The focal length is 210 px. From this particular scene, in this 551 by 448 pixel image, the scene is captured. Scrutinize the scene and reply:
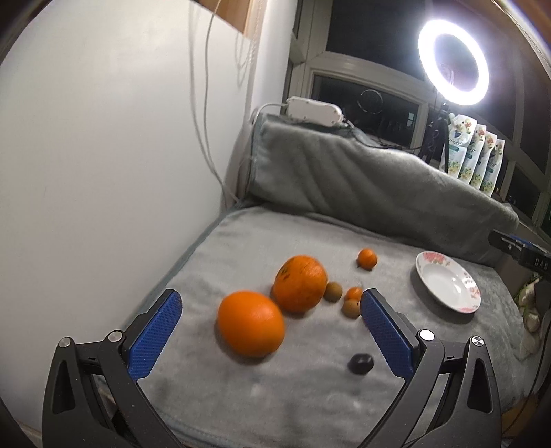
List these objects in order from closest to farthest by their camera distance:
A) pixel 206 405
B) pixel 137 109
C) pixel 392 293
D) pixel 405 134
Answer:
pixel 206 405
pixel 137 109
pixel 392 293
pixel 405 134

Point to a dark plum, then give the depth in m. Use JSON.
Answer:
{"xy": [360, 362], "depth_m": 0.178}

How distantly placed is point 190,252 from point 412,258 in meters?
0.45

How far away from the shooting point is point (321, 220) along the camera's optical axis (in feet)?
1.56

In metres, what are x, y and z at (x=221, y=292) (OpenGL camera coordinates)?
(-0.065, -0.083, -0.266)

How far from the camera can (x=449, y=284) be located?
0.32 m

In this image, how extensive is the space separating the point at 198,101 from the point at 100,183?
18.7cm

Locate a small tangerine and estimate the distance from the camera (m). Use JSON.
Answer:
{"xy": [367, 258], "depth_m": 0.339}

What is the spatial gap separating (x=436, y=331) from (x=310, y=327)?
212 millimetres

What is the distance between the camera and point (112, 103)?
0.13 m

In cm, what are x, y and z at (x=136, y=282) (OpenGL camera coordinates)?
(-16.8, -6.6, -22.0)

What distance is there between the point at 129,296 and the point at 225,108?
34.1 centimetres

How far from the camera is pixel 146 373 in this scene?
0.201ft

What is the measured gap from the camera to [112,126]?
0.450 ft

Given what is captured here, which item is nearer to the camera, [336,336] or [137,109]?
[137,109]

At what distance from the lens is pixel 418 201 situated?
38.2 centimetres

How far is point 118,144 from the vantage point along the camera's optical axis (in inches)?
6.03

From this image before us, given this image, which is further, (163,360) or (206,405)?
(163,360)

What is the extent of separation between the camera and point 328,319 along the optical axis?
0.816ft
